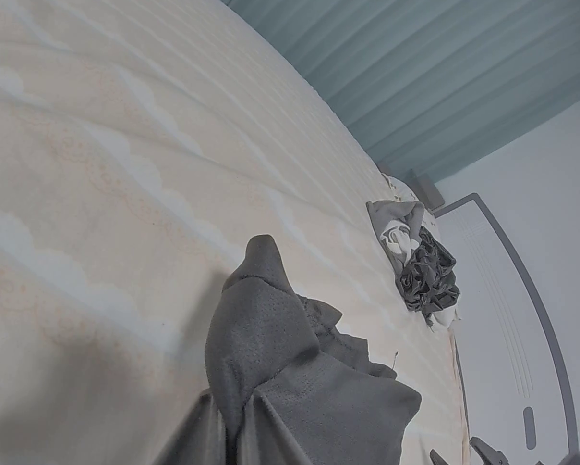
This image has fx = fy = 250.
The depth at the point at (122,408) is 6.7 cm.
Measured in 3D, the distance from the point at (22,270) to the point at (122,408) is 7.0 cm.
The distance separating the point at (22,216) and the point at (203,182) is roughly 11.8 cm.
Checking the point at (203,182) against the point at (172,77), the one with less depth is the point at (203,182).
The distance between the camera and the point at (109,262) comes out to 9.5 cm.
